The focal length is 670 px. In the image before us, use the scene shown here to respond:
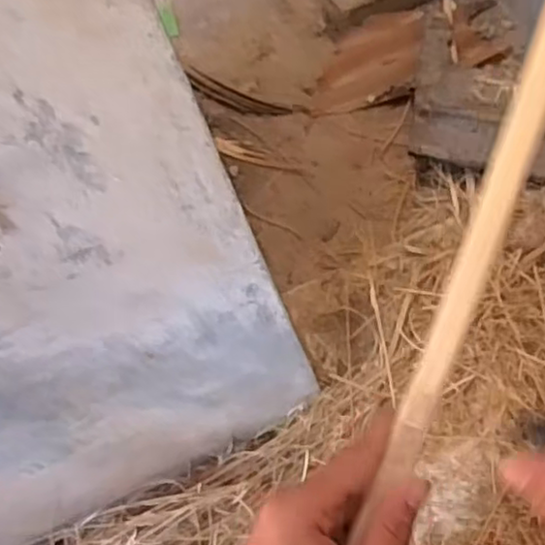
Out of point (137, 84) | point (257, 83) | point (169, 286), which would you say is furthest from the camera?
point (257, 83)

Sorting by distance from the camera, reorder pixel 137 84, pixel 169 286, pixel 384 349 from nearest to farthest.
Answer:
pixel 137 84 < pixel 169 286 < pixel 384 349

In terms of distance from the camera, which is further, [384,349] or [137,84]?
[384,349]

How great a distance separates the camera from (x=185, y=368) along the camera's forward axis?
2.569 feet

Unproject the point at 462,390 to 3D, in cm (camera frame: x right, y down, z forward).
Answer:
(27.2, 16.8, 91.9)

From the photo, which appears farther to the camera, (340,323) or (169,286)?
(340,323)

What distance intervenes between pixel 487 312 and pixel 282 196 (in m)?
0.442

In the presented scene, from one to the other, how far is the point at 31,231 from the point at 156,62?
0.165 meters

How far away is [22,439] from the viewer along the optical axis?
2.505 feet

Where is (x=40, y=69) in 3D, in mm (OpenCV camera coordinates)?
(-141, -122, 510)

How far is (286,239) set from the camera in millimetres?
1176

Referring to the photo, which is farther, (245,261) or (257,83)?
(257,83)

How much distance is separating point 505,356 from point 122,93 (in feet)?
2.063

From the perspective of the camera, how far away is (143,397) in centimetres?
79.3

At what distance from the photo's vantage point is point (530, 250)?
3.259 feet

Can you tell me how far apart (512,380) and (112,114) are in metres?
0.628

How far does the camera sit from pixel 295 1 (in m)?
1.526

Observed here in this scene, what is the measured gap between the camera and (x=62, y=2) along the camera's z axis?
486mm

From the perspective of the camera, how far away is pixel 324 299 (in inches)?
42.84

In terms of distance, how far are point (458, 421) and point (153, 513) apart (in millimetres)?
436

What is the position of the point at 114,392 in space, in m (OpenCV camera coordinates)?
(-0.166, 0.136, 0.765)

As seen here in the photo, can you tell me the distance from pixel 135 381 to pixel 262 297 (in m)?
0.167

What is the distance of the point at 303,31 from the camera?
1.469 metres
